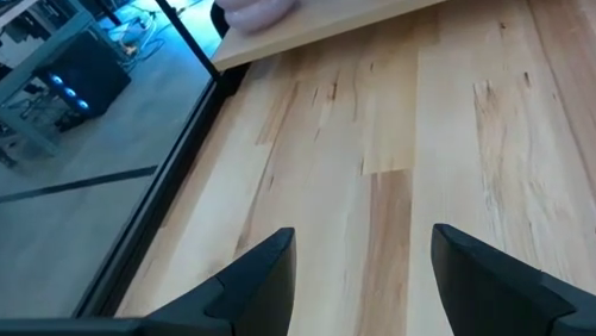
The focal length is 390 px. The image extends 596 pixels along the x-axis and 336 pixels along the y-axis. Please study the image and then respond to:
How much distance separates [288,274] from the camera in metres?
0.091

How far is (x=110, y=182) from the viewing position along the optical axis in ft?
7.482

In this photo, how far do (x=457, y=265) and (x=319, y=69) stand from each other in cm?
34.9

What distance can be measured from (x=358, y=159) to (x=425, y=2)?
0.155m

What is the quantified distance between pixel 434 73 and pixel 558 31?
97 millimetres

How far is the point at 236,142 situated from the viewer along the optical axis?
390mm

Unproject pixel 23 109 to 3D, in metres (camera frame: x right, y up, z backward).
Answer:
(-2.140, 0.458, -3.164)

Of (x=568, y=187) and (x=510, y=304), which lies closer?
(x=510, y=304)

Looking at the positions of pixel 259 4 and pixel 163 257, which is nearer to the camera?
pixel 163 257

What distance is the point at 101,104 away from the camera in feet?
10.186

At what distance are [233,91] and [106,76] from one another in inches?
122.43

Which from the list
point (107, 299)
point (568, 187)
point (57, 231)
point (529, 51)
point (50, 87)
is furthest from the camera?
point (50, 87)

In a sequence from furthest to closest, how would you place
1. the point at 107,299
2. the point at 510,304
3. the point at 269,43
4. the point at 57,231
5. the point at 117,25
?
the point at 117,25
the point at 57,231
the point at 269,43
the point at 107,299
the point at 510,304

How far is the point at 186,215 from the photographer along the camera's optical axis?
13.62 inches

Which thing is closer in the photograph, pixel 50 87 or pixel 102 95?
pixel 50 87

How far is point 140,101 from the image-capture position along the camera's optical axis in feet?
9.457

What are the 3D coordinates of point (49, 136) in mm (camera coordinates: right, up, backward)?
(-1994, 252, -3241)

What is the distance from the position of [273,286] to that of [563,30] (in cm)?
32.2

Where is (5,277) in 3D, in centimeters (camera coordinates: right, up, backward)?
(-153.7, -57.5, -212.1)

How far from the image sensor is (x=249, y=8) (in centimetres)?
40.5

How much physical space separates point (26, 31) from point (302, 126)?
144.79 inches

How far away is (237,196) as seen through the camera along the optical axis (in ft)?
1.088

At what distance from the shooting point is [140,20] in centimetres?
384.6
